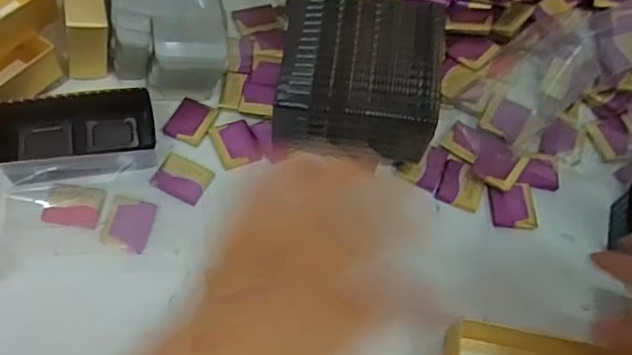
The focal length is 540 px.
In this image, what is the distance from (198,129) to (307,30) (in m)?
0.111

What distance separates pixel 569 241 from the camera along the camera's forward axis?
433 mm

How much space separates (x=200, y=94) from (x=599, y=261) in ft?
1.017

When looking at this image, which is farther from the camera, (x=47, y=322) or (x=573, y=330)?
(x=573, y=330)

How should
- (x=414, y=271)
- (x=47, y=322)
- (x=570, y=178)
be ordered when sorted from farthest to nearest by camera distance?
(x=570, y=178) → (x=414, y=271) → (x=47, y=322)

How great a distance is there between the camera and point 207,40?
1.405ft

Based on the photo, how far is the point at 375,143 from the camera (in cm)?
39.4

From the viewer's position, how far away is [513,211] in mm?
436

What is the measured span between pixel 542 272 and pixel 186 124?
0.953 ft

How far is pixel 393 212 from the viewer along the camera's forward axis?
41.9 cm

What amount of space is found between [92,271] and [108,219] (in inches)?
1.64

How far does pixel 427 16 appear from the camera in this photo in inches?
16.97

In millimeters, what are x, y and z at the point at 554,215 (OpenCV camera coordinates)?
(178, 32, 442)

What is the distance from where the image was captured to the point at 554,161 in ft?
1.524

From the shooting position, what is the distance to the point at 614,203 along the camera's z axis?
0.453 m

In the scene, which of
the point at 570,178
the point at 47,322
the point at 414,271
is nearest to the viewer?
the point at 47,322

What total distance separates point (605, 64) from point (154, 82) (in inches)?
15.00

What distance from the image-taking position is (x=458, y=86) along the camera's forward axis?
0.482 meters

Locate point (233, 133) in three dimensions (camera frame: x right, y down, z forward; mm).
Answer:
(-68, -35, 435)

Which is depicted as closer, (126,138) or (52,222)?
(52,222)

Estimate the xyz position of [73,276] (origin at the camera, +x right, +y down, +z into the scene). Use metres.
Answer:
(-0.167, 0.067, 0.344)

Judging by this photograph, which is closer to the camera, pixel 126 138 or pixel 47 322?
pixel 47 322

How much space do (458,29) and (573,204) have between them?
18.0 cm
